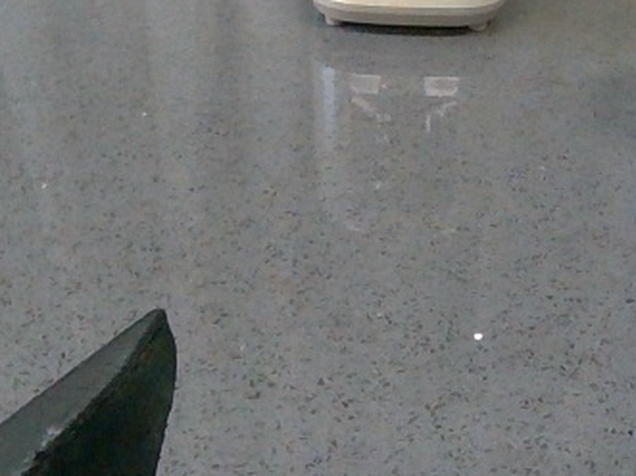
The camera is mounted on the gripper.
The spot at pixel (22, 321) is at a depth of 32.7 centimeters.
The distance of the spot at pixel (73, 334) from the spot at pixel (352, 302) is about 11.0 centimeters.
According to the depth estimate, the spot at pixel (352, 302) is 32.6 centimeters from the camera.
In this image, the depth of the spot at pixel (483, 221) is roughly 36.7 centimeters.
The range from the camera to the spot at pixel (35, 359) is 30.9 centimeters.
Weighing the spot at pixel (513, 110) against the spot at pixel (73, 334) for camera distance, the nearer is the spot at pixel (73, 334).
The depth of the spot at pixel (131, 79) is 50.8 centimeters.
